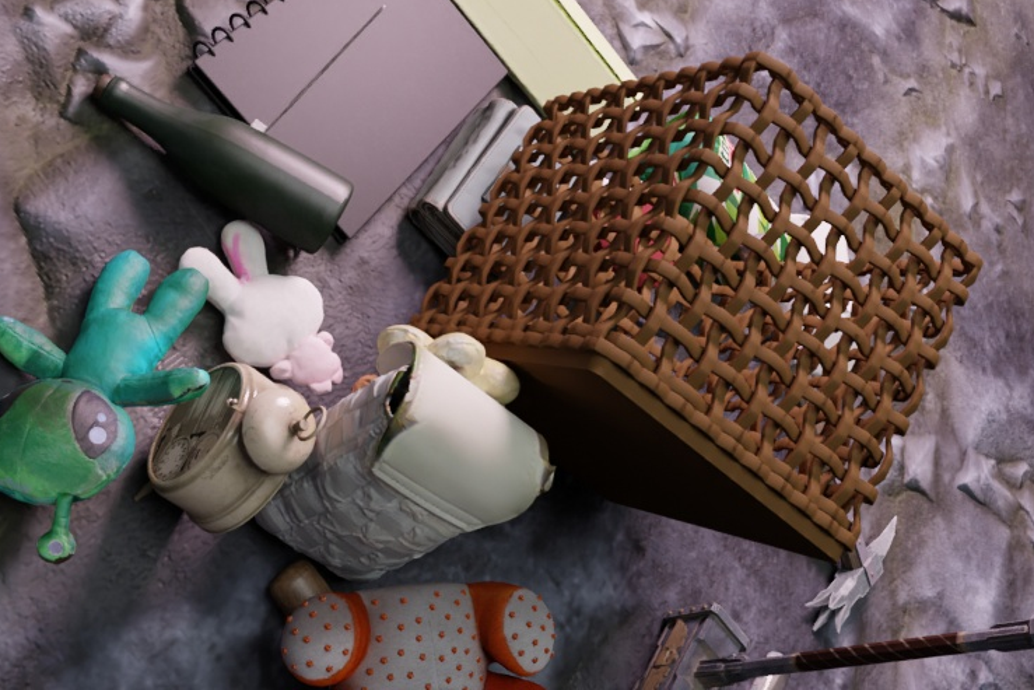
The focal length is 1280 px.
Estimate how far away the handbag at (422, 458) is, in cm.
76.1
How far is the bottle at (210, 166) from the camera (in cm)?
82.7
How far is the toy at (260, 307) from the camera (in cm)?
81.6
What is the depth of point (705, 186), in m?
1.048
